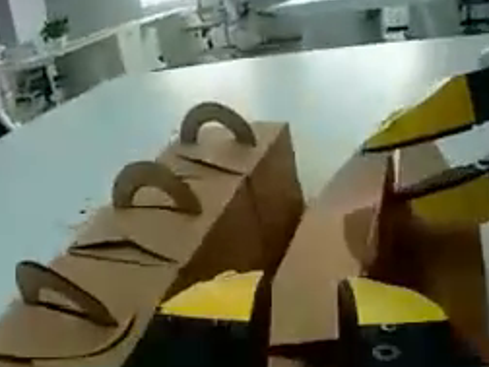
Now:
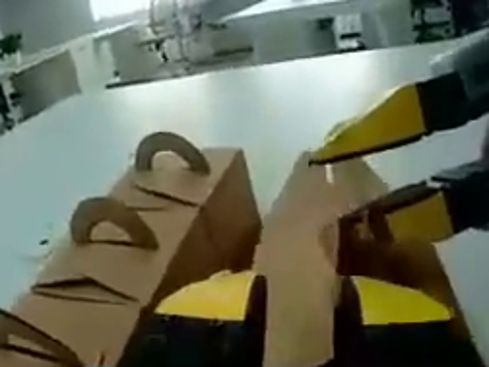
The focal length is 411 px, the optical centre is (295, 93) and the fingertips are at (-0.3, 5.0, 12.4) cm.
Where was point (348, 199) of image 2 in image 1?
[398, 179]
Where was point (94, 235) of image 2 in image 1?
[136, 200]
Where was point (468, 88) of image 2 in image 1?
out of view
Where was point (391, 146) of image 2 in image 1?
[442, 135]
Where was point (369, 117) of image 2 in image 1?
[421, 106]
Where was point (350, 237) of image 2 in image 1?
[395, 217]
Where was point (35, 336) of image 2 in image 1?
[70, 291]
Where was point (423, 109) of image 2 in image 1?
[473, 100]
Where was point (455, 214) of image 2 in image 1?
out of view
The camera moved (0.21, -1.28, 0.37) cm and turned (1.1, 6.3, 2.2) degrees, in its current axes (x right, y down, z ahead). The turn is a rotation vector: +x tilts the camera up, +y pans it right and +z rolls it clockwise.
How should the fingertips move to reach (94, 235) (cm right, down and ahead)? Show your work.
In image 1: (136, 200)
Lens distortion: too large to triangulate
Estimated depth ≈ 24.0 cm
Right of the camera ≈ -13.5 cm
Down from the camera ≈ 9.5 cm
Offset = (right, down, depth) − fingertips = (-13.5, 9.5, 24.0) − (-0.3, 5.0, 12.4) = (-13.2, 4.5, 11.6) cm
Between the fingers? no
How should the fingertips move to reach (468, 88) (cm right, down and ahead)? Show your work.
In image 1: out of view, so can't triangulate
Estimated depth ≈ 16.1 cm
Right of the camera ≈ 7.3 cm
Down from the camera ≈ -0.2 cm
Offset = (right, down, depth) − fingertips = (7.3, -0.2, 16.1) − (-0.3, 5.0, 12.4) = (7.6, -5.2, 3.7) cm
Between the fingers? no
